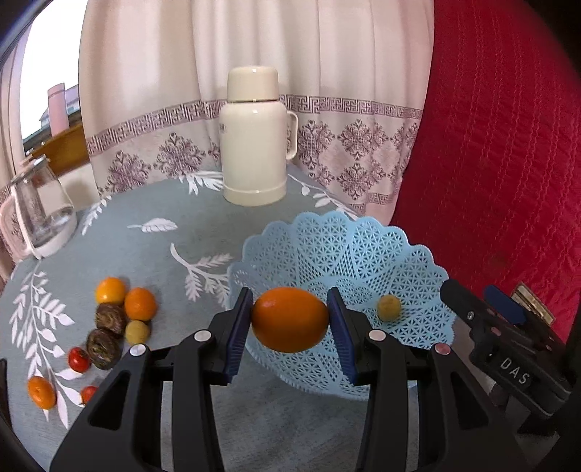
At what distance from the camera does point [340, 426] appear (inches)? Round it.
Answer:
5 in.
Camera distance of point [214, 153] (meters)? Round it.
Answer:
0.55 m.
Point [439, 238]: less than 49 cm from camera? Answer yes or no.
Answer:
No.
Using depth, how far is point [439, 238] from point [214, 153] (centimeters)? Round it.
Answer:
97 cm.
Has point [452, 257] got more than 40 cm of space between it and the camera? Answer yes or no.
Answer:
Yes.
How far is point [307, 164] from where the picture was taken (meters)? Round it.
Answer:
0.63 m.
